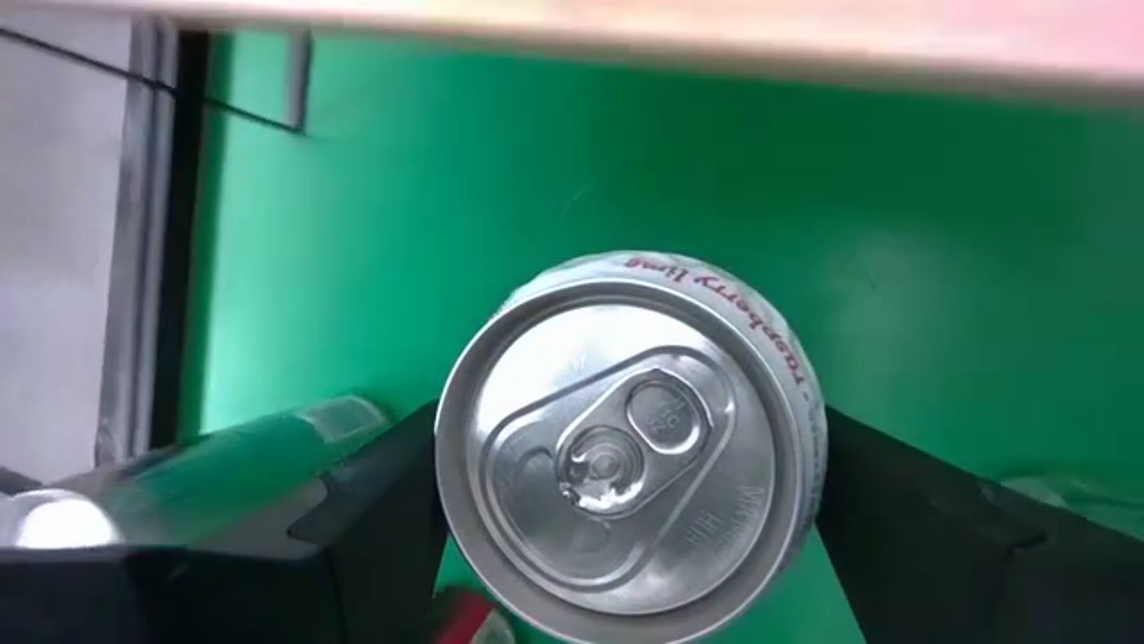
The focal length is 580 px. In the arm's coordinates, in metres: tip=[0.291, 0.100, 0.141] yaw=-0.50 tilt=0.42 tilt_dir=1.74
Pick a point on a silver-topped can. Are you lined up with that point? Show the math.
Silver-topped can: at (624, 430)
Spot straight below the gripper: (630, 428)
Offset right in the picture ≈ 0.004 m
Offset up in the picture ≈ 0.005 m
Picture right, in the arm's axes = (cos(yaw), sin(yaw)) = (cos(-0.50), sin(-0.50)) = (0.878, -0.479)
Picture up, in the arm's axes = (-sin(yaw), cos(yaw)) = (0.479, 0.878)
Move = offset right × picture right + offset up × picture up = 0.004 × (0.878, -0.479) + 0.005 × (0.479, 0.878) = (0.006, 0.002) m
Target = tip + move = (0.291, 0.100) + (0.006, 0.002) = (0.297, 0.102) m
Length of the move = √(0.006² + 0.002²) = 0.006 m
Lined up (within 0.02 m)? 0.006 < 0.02, so yes
